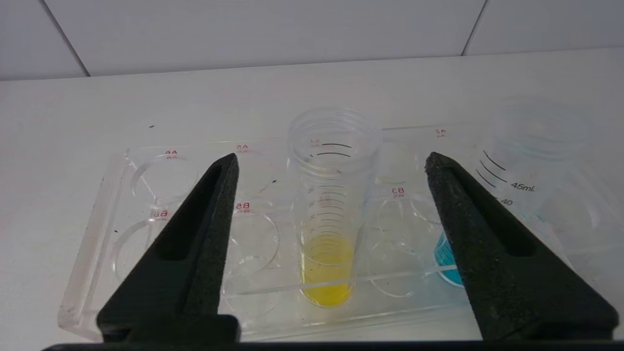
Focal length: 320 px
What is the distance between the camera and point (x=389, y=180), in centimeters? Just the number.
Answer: 24.5
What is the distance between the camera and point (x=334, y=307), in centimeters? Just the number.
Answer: 18.7
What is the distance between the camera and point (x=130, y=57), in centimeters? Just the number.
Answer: 30.6
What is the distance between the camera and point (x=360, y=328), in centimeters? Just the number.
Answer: 18.2
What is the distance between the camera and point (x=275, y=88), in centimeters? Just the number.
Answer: 31.0
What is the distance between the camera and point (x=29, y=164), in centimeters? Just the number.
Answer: 24.6
